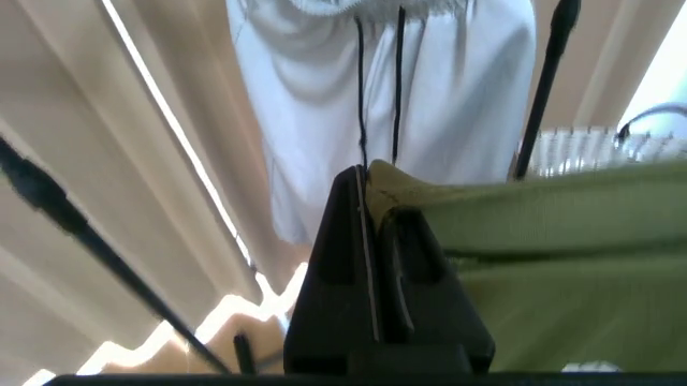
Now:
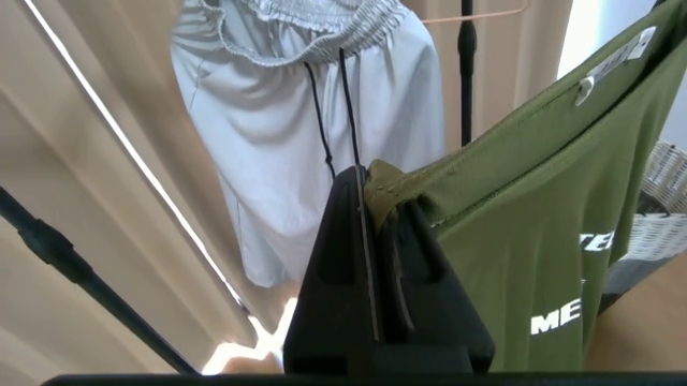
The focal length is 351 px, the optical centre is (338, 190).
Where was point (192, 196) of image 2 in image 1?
[213, 145]
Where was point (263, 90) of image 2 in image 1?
[306, 41]
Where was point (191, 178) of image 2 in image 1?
[214, 125]
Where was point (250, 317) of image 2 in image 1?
[258, 276]
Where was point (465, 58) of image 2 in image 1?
[558, 35]
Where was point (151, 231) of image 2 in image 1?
[166, 174]
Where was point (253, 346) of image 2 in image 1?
[258, 304]
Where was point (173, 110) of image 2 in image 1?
[202, 45]
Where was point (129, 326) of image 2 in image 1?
[123, 281]
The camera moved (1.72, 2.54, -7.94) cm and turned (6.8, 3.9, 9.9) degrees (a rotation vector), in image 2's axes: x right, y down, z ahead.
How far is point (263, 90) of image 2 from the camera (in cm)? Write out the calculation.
Same point in image 1: (306, 41)
Lens distortion: small
Corrected for the turn = (306, 41) rotated by (-6.8, -3.9, -9.9) degrees = (263, 96)
Disparity in y = 96 − 90 = 6 px, too small to triangulate
Estimated depth ≈ 45.0 cm
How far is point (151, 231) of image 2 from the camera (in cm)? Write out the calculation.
Same point in image 1: (166, 174)
Lens distortion: small
Corrected for the turn = (166, 174) rotated by (-6.8, -3.9, -9.9) degrees = (138, 249)
Disparity in y = 249 − 231 = 18 px
Pixels from centre = 249 − 190 = 59 px
Depth = (focal length × move down − pixels from centre × move ahead) / disparity = (351 × 2.54 − 59 × (-7.94)) / 18 = (891.54 − (-468.46)) / 18 = 1360 / 18 = 75.6 cm
